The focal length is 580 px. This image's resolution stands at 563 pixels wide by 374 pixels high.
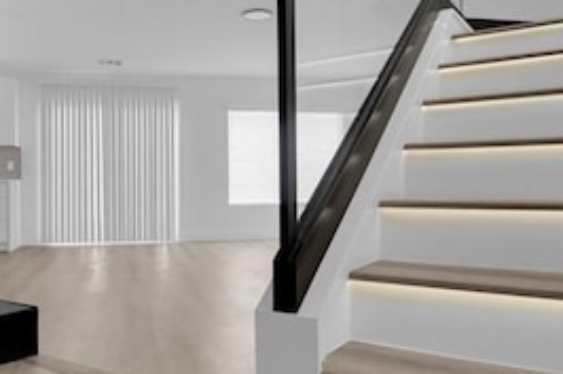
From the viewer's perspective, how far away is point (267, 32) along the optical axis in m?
6.34

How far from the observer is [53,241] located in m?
7.93

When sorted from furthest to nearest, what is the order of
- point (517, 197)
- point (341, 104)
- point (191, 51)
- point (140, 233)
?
point (140, 233)
point (191, 51)
point (341, 104)
point (517, 197)

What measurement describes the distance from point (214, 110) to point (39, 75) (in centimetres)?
260

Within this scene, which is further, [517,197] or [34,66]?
[34,66]

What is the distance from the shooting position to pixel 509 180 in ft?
6.42

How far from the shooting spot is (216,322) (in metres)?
3.23

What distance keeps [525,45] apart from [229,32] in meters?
4.20

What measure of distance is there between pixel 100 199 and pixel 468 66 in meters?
6.68

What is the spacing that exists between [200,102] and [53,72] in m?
2.18

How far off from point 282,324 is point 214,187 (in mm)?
7487

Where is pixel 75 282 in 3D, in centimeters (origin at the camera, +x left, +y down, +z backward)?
(173, 79, -471)

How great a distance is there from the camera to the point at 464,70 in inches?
97.2

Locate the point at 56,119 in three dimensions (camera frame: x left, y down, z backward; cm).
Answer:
(318, -95, -793)

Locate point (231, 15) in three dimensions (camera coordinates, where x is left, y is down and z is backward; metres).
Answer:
(0.51, -1.67, -5.69)

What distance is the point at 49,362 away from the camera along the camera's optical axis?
90.0 inches

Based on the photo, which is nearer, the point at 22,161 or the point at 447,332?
the point at 447,332

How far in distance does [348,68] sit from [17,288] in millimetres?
3300

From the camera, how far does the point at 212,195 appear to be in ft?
29.3

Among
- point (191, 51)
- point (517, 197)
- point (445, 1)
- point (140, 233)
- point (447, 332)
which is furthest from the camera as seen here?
point (140, 233)

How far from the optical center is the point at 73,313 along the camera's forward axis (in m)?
3.40

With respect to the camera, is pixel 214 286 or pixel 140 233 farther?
pixel 140 233

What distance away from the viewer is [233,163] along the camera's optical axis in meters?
9.11
